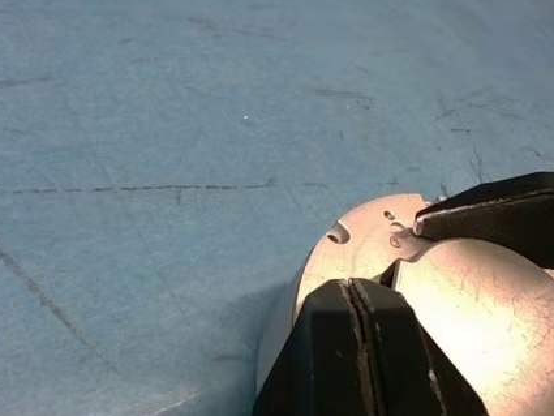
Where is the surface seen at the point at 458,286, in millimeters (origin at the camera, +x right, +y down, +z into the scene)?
(41, 18, 114)

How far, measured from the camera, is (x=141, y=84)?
7.37 inches

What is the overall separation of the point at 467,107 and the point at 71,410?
9.42 inches

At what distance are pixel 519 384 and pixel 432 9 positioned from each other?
0.972ft

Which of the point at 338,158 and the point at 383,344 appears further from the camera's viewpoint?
the point at 338,158

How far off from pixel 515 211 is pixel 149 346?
9.5 cm

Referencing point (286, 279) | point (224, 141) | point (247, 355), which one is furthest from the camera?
point (224, 141)

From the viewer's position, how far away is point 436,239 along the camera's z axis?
126mm

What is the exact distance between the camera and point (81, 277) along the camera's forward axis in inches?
5.19

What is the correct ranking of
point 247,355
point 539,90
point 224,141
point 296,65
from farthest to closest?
point 539,90 → point 296,65 → point 224,141 → point 247,355

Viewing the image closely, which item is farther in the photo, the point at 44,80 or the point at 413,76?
the point at 413,76

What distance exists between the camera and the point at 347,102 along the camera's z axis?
231 mm

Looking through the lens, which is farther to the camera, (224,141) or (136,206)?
(224,141)

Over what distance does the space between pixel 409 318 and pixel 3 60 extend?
0.155 m

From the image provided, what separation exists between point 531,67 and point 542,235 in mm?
273

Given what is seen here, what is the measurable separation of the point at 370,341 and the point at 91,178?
108mm

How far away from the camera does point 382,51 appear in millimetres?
276

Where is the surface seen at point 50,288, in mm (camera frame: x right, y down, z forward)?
(-55, 20, 127)

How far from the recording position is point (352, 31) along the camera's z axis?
278mm

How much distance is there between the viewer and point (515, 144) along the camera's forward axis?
27.0 centimetres

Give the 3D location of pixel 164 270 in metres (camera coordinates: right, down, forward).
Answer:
(-0.030, 0.017, 0.142)

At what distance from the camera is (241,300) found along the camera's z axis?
0.473 ft

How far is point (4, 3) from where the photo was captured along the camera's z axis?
7.41 inches
